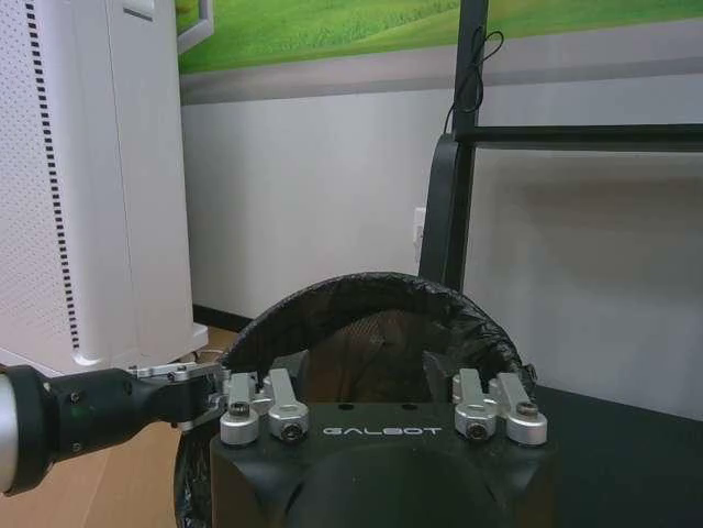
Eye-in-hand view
Subtracting the depth of point (415, 388) from that of point (67, 207) gives 448 millimeters.
The Euclidean distance from point (127, 498) to point (665, 25) measures 1190 millimeters.
The range from the camera to point (232, 364) is 346 millimeters.
The estimated depth of point (127, 498) from the camera is 693 millimeters.
The range from the camera to point (526, 348) is 934 millimeters.
Point (232, 364) and point (526, 348) sit about 770 millimeters from each other.
